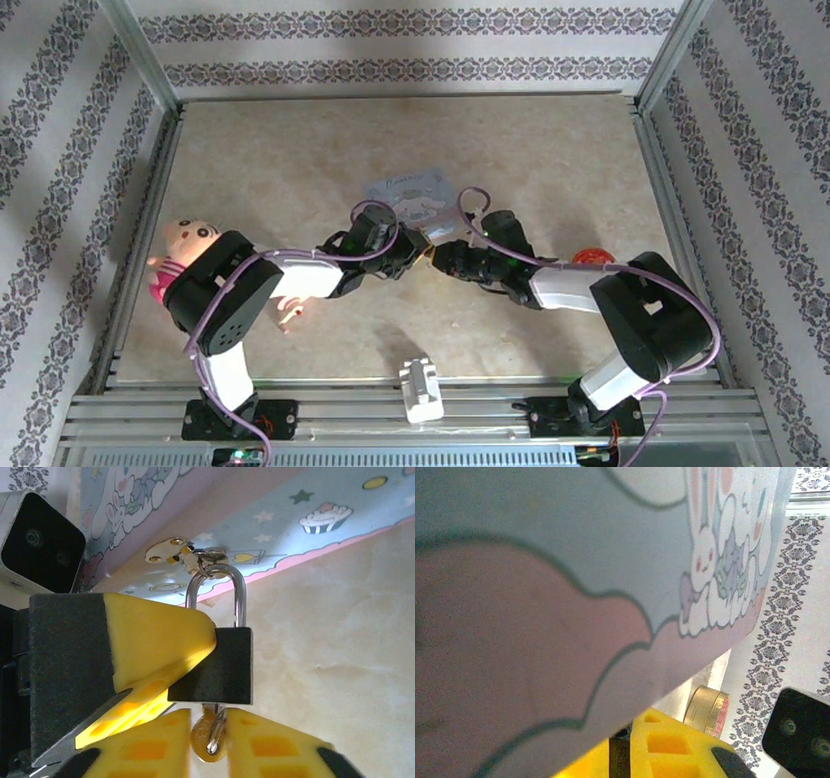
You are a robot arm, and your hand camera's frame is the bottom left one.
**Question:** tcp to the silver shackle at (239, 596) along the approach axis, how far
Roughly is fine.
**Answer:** 3 centimeters

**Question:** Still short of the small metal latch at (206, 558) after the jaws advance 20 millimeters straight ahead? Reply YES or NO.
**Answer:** YES

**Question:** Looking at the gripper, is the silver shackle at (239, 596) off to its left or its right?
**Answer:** right

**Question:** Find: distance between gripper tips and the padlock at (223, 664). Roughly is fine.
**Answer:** 2 centimeters

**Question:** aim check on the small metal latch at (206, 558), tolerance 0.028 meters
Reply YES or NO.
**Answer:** NO

